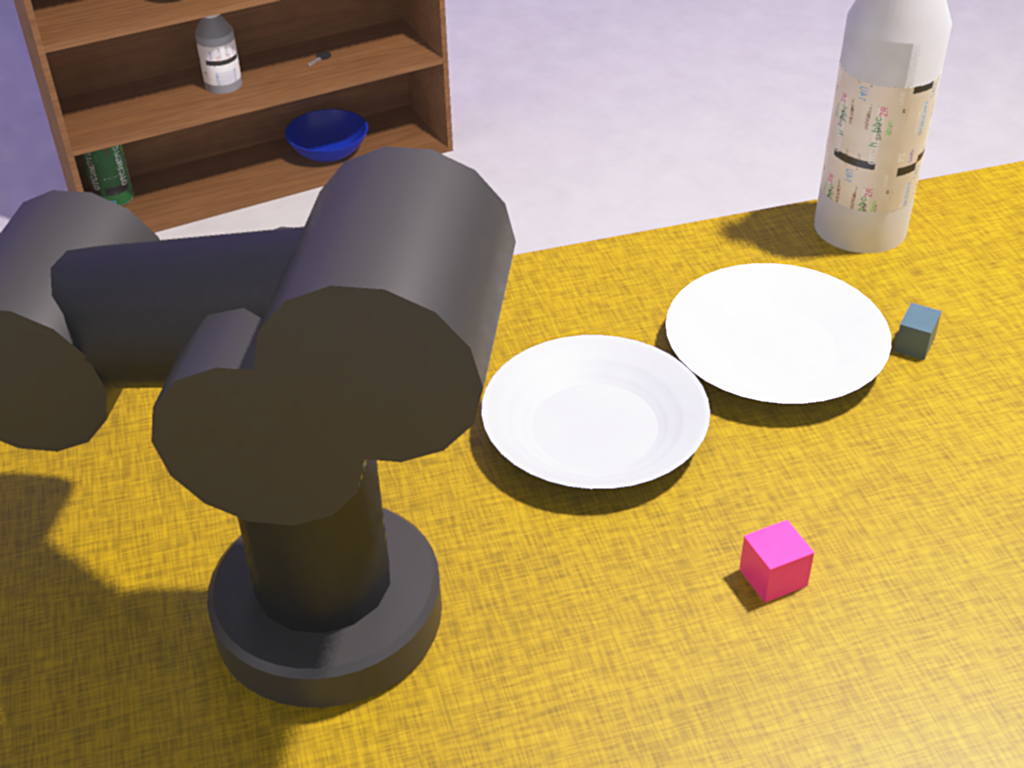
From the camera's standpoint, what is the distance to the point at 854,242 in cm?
106.5

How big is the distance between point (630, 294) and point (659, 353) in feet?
0.333

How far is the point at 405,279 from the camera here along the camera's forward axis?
56.1 centimetres

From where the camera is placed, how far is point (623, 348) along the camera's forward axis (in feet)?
3.132

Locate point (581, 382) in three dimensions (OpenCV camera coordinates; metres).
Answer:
(0.050, -0.001, 0.948)

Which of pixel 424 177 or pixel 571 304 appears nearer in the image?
pixel 424 177

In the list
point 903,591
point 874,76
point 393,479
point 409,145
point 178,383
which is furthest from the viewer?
point 409,145

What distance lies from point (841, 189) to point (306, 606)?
565 mm

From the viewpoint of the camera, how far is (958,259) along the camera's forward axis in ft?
3.478

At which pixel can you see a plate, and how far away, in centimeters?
(595, 411), 92.5 centimeters

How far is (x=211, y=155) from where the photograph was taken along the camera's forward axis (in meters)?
2.343

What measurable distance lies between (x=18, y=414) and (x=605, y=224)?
1.530m

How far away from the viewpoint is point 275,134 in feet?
7.797

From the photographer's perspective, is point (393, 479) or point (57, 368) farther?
point (393, 479)

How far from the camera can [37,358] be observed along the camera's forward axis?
702 millimetres

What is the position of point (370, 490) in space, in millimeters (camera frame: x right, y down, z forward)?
(-76, 57, 705)

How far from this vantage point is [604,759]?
718 mm

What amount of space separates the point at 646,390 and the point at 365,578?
0.949ft
